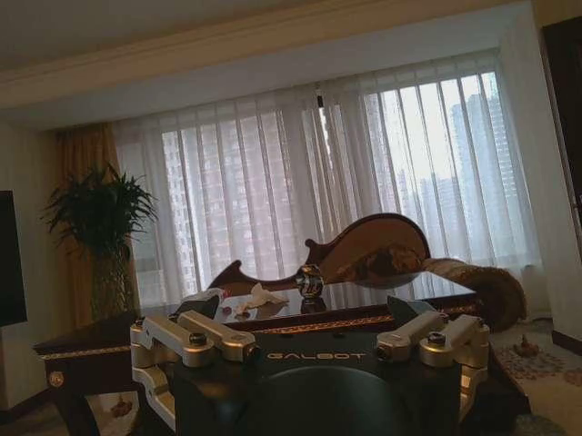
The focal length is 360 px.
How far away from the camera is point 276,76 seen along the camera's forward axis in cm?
275.9

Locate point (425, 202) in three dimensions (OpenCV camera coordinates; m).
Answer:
(1.199, -0.158, 3.057)

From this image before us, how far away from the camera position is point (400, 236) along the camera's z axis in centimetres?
242.4

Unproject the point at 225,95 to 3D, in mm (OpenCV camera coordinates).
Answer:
(-508, -1059, 3013)

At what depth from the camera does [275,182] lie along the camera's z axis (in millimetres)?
3196

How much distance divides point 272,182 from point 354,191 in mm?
731

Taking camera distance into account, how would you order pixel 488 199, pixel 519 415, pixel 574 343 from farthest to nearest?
pixel 488 199 > pixel 574 343 > pixel 519 415

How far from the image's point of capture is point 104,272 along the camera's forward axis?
100.21 inches

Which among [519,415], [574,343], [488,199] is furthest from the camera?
[488,199]

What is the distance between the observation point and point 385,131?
3132 mm

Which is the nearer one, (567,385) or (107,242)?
(567,385)

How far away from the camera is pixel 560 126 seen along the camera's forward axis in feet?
6.63

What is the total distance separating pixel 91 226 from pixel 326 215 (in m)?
1.85

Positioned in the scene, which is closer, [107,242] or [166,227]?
[107,242]

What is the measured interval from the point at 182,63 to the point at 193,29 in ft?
0.76

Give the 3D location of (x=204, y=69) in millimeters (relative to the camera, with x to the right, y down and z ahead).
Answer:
(-556, -1030, 2416)

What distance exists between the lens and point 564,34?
2.01 m

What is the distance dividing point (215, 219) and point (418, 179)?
1.83m

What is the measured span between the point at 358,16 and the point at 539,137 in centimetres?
139.2

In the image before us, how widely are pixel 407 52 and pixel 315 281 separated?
2.30 m

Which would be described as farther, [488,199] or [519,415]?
[488,199]

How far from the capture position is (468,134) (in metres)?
3.03

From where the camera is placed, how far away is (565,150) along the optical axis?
2009 mm
